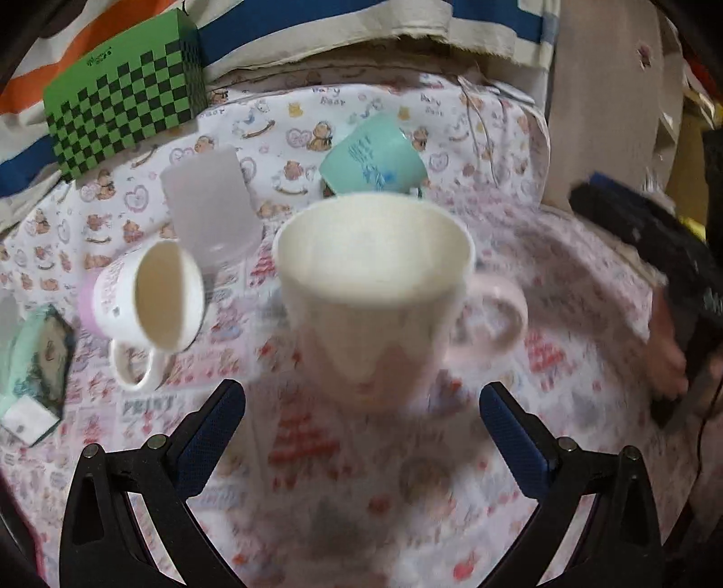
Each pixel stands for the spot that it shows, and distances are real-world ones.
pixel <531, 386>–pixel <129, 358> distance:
30cm
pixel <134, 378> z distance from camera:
15cm
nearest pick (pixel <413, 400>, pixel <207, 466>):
Pixel <207, 466>
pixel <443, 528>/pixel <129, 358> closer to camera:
Pixel <443, 528>
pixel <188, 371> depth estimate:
16cm
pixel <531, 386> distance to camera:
15cm
